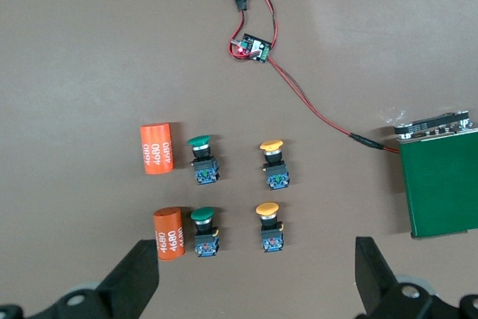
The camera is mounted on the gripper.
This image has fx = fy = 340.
The yellow-orange cap located at (270, 146) is the target; the vertical direction the green-capped button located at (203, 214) needs to travel in the image is up.
The side of the image the orange cylinder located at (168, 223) must move toward to reach the yellow-orange cap located at (270, 146) is the right.
the location of the orange cylinder located at (168, 223) relative to the green-capped button located at (203, 214), in camera left/right, up/down, forward/back: 2.2 inches to the left, 0.4 inches down and 0.5 inches back
